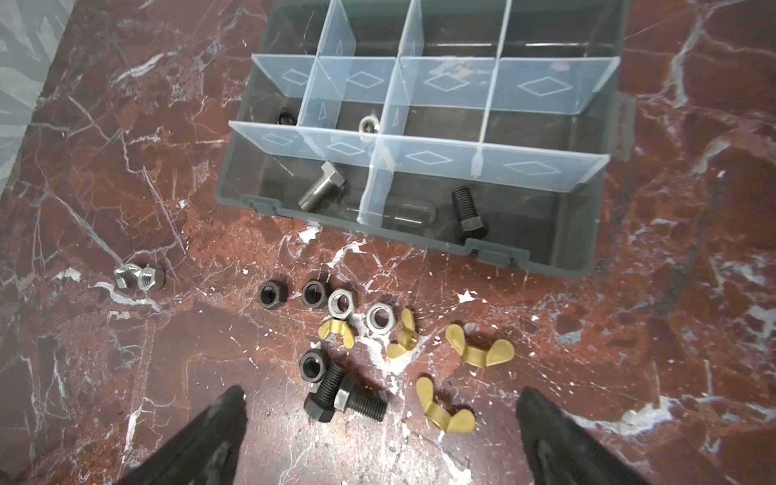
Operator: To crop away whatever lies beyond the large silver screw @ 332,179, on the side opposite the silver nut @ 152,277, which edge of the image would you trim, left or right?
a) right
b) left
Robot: a)
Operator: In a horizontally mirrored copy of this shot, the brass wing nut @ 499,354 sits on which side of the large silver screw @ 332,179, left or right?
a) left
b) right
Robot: a)
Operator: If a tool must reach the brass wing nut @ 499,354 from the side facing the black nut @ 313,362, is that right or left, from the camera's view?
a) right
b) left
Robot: b)
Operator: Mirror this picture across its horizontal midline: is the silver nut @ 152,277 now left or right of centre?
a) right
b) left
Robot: b)
